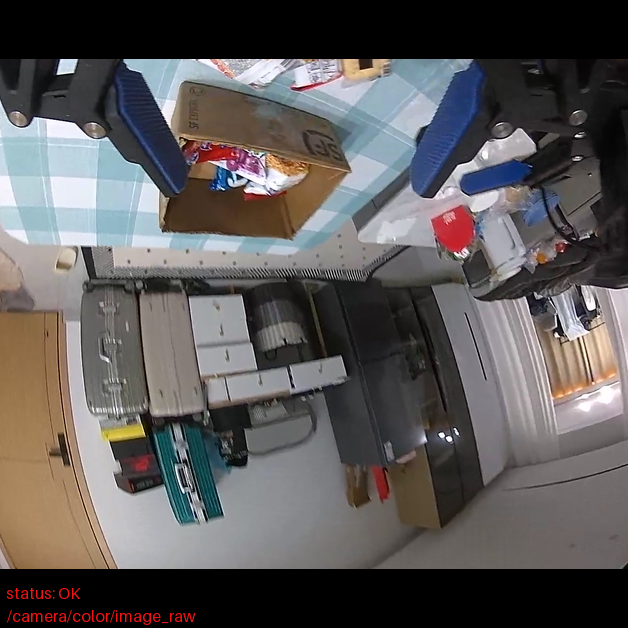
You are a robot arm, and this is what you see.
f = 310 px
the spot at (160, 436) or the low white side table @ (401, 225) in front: low white side table @ (401, 225)
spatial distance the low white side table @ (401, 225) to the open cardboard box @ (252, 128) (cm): 83
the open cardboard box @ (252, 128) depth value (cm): 29
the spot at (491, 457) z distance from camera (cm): 301
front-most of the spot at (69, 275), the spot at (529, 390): spot at (69, 275)
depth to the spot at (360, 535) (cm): 237
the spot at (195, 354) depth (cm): 179
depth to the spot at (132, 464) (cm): 149
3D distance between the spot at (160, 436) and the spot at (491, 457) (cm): 357
